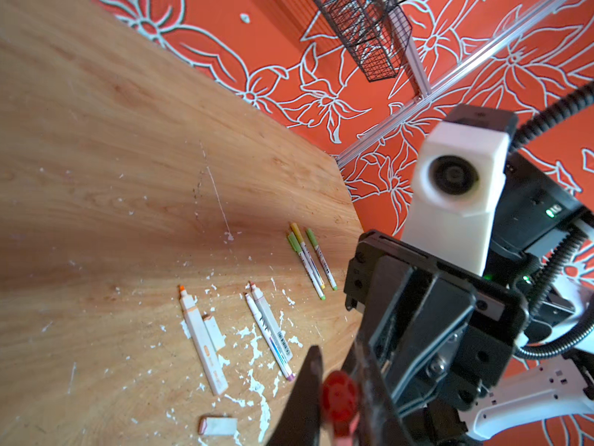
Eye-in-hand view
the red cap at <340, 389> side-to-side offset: 0.002 metres to the right
